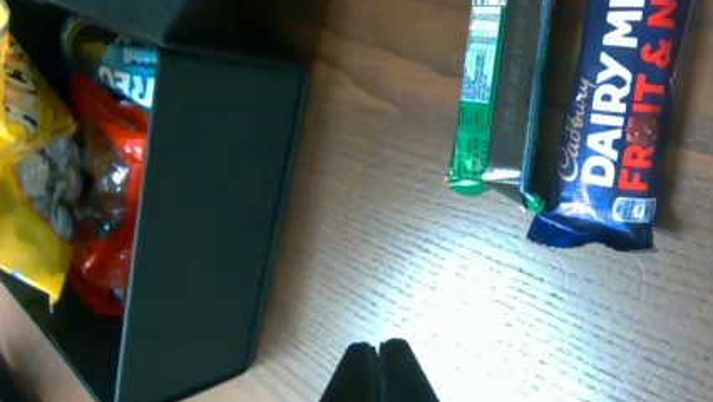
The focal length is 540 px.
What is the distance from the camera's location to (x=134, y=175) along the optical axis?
12.21 inches

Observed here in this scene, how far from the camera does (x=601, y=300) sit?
0.619ft

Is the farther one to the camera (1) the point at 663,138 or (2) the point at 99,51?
(2) the point at 99,51

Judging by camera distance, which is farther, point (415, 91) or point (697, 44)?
point (415, 91)

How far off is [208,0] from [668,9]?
24.7 centimetres

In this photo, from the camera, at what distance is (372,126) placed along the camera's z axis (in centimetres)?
24.6

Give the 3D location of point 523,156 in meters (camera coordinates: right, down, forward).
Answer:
(0.057, -0.015, 0.182)

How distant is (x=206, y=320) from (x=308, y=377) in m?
0.062

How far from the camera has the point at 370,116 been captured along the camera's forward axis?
24.6cm

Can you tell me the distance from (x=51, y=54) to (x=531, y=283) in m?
0.319

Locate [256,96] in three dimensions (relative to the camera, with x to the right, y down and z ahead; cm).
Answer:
(-4.5, -4.7, 24.5)

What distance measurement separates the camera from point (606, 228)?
0.168 m

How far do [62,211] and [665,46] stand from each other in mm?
313

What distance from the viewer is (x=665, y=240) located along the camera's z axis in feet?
0.569

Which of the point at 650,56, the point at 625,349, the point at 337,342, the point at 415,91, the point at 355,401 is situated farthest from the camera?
the point at 337,342

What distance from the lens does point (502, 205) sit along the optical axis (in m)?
0.209

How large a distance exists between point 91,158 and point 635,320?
296 mm

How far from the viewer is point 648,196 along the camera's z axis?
0.163 m

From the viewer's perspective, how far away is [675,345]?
0.572ft

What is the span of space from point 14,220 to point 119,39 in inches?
4.53

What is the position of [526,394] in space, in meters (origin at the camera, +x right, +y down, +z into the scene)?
(0.066, 0.075, 0.211)

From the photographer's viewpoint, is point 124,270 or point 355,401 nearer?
point 355,401

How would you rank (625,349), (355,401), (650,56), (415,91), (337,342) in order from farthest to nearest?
(337,342)
(415,91)
(625,349)
(650,56)
(355,401)
